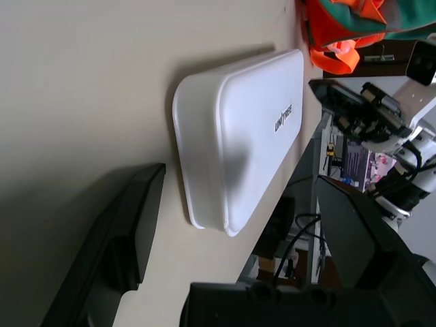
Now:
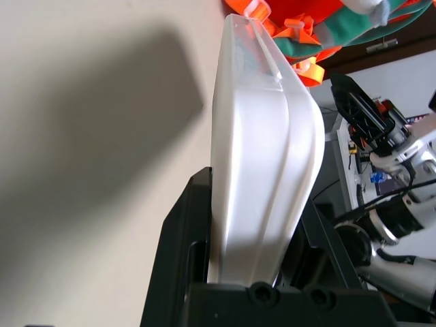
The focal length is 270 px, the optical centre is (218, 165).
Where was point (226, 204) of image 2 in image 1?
moved
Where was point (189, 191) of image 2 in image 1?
on the gripper
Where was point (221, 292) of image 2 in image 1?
on the gripper
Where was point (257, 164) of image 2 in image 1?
moved
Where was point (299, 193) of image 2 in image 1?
moved
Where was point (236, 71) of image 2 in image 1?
moved
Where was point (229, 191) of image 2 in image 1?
moved
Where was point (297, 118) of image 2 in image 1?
moved
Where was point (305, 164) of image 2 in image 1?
moved
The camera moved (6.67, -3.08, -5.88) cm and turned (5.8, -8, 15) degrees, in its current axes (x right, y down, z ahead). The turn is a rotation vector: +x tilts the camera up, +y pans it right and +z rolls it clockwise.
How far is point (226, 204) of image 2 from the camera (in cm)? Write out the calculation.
Match in image 1: it moved, so can't triangulate
Estimated depth ≈ 7.5 cm
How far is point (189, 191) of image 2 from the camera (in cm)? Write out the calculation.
Match in image 1: it moves with the camera, so can't triangulate
Estimated depth ≈ 10.1 cm
